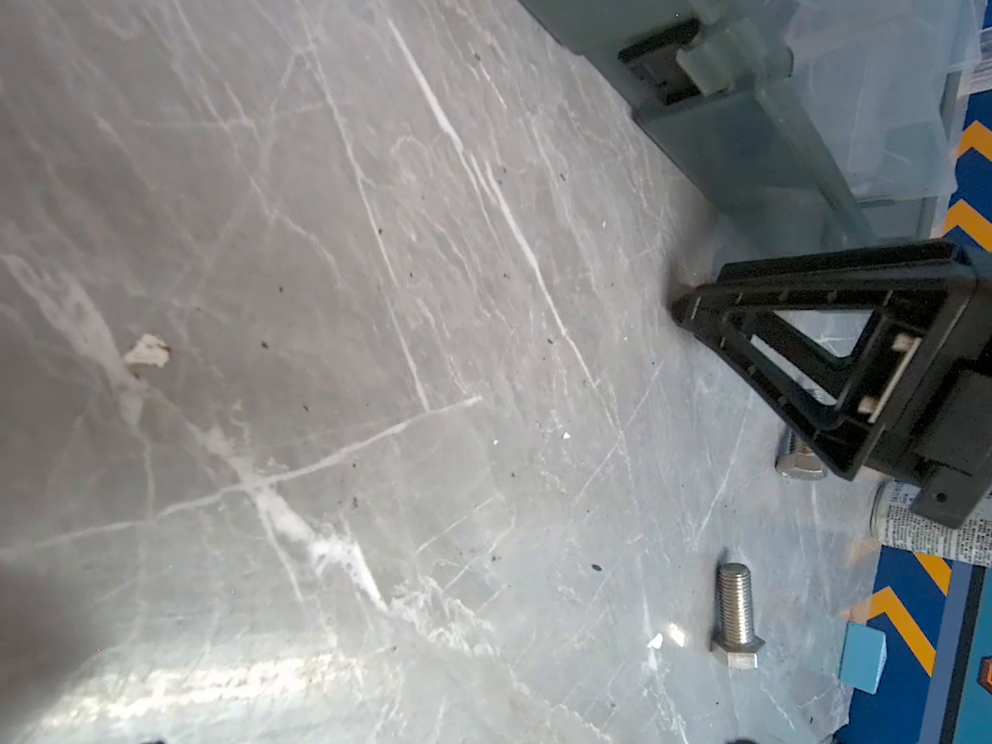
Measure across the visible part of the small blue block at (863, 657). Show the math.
True size ≈ 5.4 cm
Edges: (858, 689), (869, 627)
Size in the image = √((869 − 858)² + (689 − 627)²) = 63 px
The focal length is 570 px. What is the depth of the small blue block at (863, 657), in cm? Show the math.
Distance from the camera = focal length × true size / size in the image = 570 × 5.4 / 63 = 48.9 cm
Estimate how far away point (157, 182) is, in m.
0.107
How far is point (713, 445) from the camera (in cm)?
28.4
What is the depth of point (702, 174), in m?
0.224
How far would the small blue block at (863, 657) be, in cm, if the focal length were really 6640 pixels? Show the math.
Distance from the camera = focal length × true size / size in the image = 6640 × 5.4 / 63 = 569.1 cm
